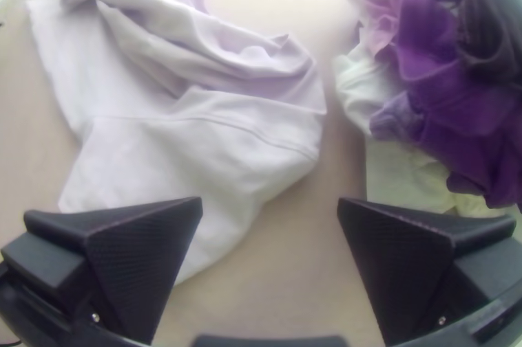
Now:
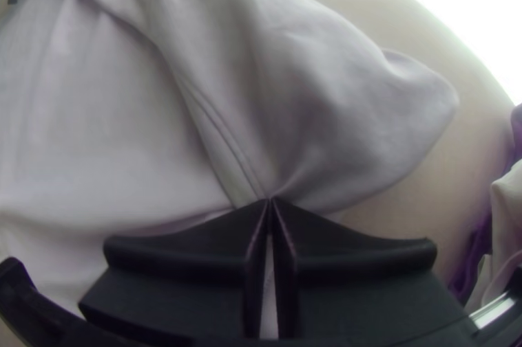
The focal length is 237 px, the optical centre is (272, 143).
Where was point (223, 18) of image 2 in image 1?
out of view
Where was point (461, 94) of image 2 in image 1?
out of view
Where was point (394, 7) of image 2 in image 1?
out of view
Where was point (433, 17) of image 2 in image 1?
out of view
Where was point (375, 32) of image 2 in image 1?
out of view
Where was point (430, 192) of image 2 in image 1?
[307, 13]
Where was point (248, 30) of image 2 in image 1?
out of view
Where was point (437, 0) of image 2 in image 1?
out of view
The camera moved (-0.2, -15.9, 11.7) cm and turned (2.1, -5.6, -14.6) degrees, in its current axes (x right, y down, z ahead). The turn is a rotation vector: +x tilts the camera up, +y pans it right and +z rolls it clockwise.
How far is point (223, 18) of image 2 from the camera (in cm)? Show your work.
Match in image 1: out of view, so can't triangulate
Depth ≈ 13.3 cm
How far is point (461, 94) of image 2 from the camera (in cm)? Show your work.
Match in image 1: out of view, so can't triangulate
Depth ≈ 15.5 cm
